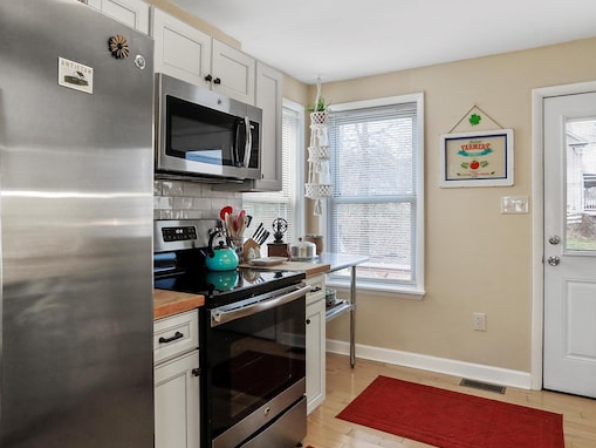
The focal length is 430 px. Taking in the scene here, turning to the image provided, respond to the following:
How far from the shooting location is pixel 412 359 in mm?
3549

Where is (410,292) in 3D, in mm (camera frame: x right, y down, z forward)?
(897, 547, 3511)

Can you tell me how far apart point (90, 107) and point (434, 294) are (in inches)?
118

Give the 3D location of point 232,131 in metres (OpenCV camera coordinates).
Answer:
(-0.35, -0.48, 2.26)

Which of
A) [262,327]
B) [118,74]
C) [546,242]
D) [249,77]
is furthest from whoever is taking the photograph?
[546,242]

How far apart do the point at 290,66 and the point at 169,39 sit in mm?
1634

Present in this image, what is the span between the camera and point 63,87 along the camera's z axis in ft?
3.35

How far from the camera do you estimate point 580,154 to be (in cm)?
299

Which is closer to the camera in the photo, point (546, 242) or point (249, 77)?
point (249, 77)

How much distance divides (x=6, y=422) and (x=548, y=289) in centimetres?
323

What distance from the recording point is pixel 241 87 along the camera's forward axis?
2448 mm

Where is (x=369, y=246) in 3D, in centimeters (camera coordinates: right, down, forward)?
(62, 20, 380)

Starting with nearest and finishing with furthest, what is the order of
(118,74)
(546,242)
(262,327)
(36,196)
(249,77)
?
1. (36,196)
2. (118,74)
3. (262,327)
4. (249,77)
5. (546,242)

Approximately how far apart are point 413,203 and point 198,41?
7.19ft

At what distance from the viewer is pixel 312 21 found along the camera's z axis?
8.66ft

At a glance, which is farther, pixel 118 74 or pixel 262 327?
pixel 262 327

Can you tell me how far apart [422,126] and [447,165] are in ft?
1.24

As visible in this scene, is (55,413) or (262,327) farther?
(262,327)

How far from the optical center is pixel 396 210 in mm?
3675

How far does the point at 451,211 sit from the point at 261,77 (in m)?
1.80

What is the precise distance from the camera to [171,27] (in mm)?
1984

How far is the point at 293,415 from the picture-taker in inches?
88.1

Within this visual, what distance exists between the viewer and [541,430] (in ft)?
8.34
